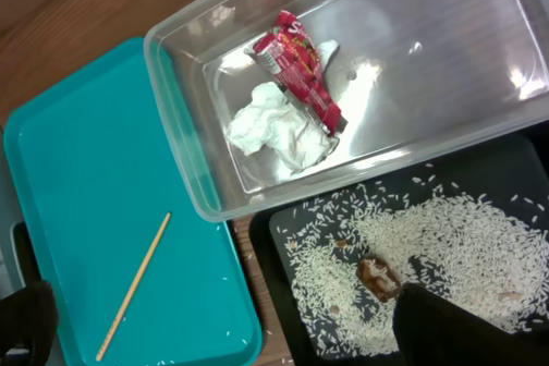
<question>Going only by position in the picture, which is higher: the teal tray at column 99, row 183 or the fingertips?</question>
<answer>the teal tray at column 99, row 183</answer>
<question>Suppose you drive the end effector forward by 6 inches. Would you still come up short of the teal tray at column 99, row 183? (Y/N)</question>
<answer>Y</answer>
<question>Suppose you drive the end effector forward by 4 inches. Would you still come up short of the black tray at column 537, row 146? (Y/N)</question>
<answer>Y</answer>
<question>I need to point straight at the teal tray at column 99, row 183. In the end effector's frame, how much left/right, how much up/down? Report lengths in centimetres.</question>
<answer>left: 16.9, down: 14.1</answer>
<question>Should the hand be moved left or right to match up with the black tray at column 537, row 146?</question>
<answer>right</answer>
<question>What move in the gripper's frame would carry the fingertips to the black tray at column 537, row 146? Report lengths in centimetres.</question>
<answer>right: 26.2, down: 3.2, forward: 20.6</answer>
